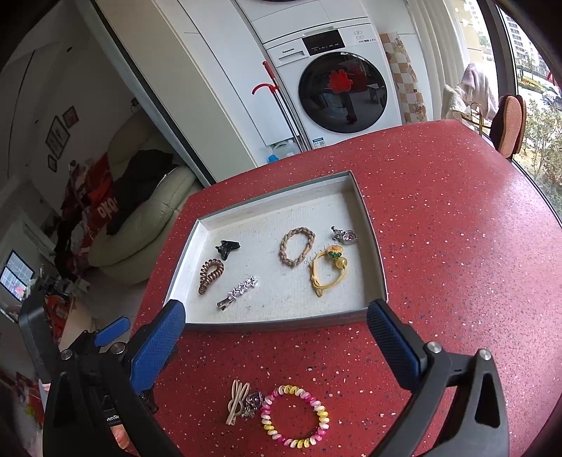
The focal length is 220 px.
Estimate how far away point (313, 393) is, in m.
0.166
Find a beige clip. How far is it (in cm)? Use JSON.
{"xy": [236, 401], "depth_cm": 18.4}
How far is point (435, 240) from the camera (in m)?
0.205
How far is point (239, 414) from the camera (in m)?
0.173
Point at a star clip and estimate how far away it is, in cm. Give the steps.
Location: (238, 290)
Edge pixels: (217, 306), (256, 278)
Span in the image = sqrt((256 - 217)^2 + (306 - 278)^2) = 48 px
True span ≈ 6.4 cm
Depth = focal length * true span / span in the image = 220 * 6.4 / 48 = 29.3 cm
